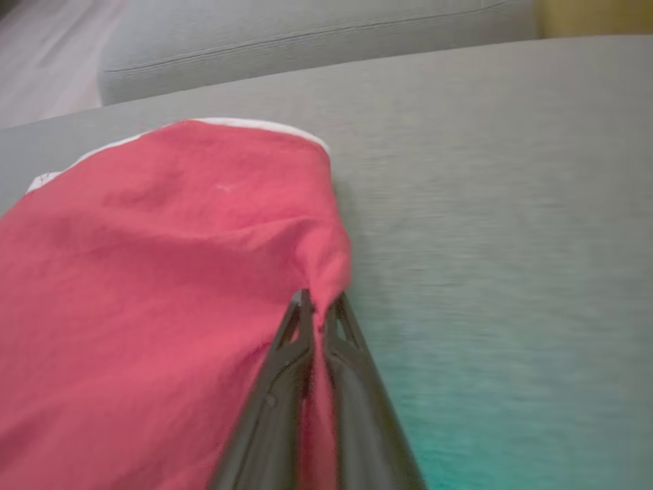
- Tell which is farther away: the surface at [143, 58] or the surface at [586, 72].
- the surface at [143, 58]
- As seen in the photo, which lies farther from the camera: the surface at [528, 131] or the surface at [566, 256]?
- the surface at [528, 131]
- Who is nearer to the camera, the surface at [499, 454] or the surface at [617, 148]?
- the surface at [499, 454]
- Calculate the distance from the surface at [181, 152] to the surface at [617, 148].
- 9 inches
- Give an estimate of the distance between the surface at [566, 256] and the surface at [528, 131].
- 3 inches
